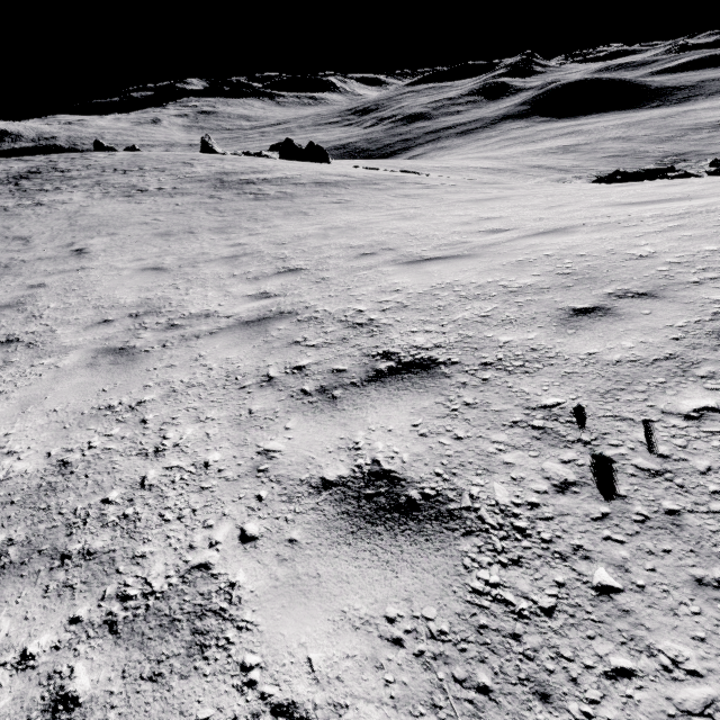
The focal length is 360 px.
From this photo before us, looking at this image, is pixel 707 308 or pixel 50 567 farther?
pixel 707 308

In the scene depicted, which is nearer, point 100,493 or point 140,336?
point 100,493

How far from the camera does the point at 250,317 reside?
4324 mm

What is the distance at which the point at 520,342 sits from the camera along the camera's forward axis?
2414 mm

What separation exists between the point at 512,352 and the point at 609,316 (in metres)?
0.74

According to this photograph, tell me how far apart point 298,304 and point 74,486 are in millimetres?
2791

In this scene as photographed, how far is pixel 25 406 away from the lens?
3230 millimetres

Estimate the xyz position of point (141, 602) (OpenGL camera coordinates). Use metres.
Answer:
(-0.86, -0.95, -1.41)

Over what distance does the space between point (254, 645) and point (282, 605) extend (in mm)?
137

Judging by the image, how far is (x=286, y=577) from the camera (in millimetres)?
1372

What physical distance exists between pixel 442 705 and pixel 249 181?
23088 mm

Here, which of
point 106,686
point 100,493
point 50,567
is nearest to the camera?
point 106,686

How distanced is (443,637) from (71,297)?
7877 mm

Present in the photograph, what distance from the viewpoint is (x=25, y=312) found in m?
6.08

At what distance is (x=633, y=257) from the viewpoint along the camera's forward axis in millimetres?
3186

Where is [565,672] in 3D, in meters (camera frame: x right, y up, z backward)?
(0.55, -0.83, -0.96)

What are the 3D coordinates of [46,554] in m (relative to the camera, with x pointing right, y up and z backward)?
(-1.50, -0.93, -1.72)

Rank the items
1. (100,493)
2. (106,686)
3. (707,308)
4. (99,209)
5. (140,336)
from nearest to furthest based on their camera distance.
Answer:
(106,686), (100,493), (707,308), (140,336), (99,209)

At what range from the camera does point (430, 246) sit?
599cm

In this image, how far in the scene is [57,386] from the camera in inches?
139

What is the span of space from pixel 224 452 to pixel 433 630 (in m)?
1.48

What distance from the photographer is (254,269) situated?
21.3 feet

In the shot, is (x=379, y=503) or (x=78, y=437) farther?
(x=78, y=437)
